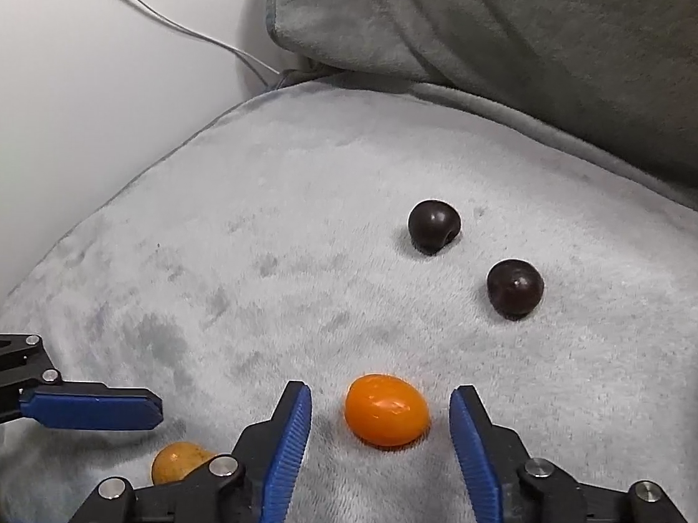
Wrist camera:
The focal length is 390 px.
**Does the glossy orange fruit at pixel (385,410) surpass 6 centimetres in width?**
no

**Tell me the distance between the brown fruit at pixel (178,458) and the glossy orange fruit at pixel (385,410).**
about 7.2 centimetres

